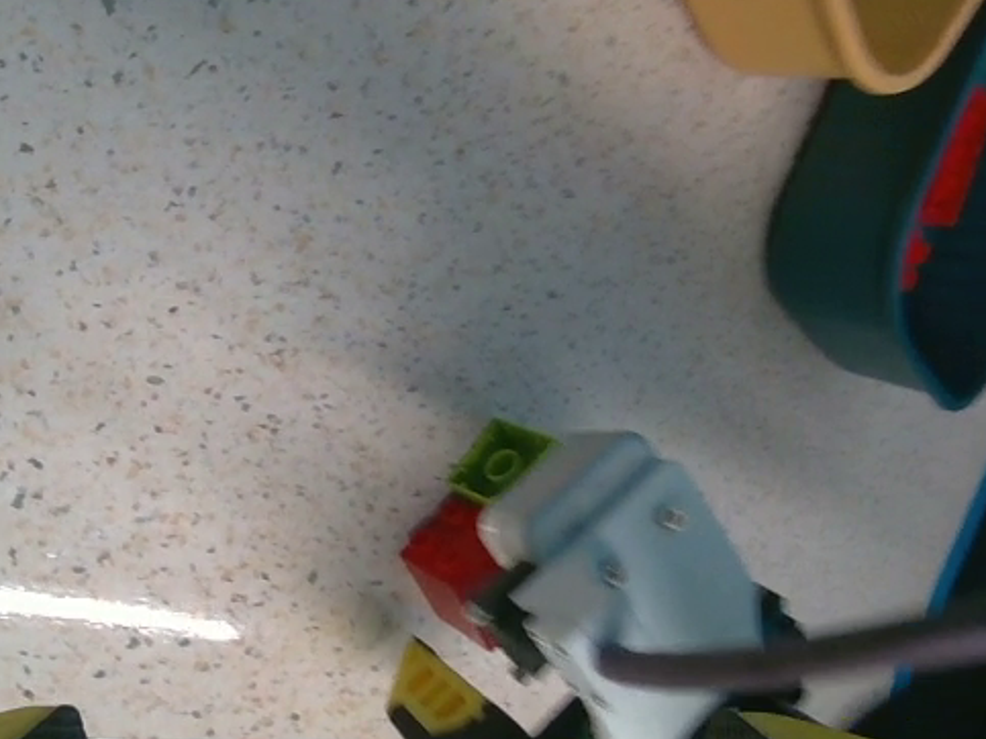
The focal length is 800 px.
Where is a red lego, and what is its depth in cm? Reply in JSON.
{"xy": [446, 556], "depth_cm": 27.4}
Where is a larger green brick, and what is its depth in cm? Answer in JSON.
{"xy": [503, 454], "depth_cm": 28.8}
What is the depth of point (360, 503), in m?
0.27
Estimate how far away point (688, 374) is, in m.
0.36
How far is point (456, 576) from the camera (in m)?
0.27
